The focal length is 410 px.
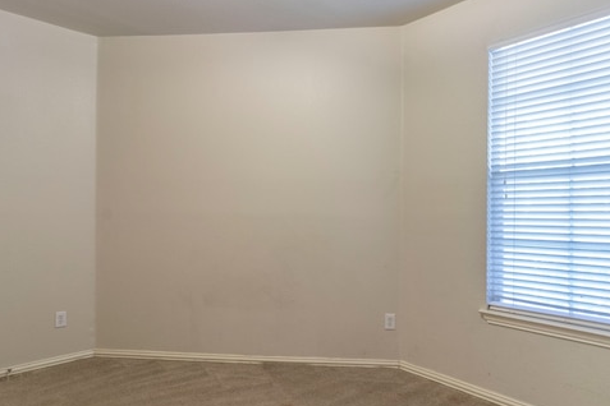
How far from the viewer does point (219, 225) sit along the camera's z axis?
312cm

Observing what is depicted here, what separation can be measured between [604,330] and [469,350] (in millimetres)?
757

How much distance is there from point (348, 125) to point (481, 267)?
1336mm

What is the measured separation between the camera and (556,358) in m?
2.33

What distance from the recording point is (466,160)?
2.76 meters

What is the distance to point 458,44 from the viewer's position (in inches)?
111

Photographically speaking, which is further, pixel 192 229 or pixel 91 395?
pixel 192 229

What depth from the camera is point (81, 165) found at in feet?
10.0

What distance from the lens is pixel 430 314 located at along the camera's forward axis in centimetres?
293

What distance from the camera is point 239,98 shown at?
3.13 m

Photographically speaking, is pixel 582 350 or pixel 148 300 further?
pixel 148 300

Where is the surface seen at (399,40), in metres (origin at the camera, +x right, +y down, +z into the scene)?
(0.68, -1.19, 3.12)

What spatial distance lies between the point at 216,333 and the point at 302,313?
0.68 meters

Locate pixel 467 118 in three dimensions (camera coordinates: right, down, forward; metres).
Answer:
(1.04, -0.55, 2.76)

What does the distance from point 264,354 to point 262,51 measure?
231 centimetres

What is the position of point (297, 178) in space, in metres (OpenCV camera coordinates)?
(-0.07, -0.19, 3.12)

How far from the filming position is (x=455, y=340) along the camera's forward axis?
2775 mm

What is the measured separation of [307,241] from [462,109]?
4.56 feet

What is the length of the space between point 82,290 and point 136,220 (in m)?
0.68

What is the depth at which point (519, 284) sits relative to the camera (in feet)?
8.25

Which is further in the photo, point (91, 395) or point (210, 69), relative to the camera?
point (210, 69)
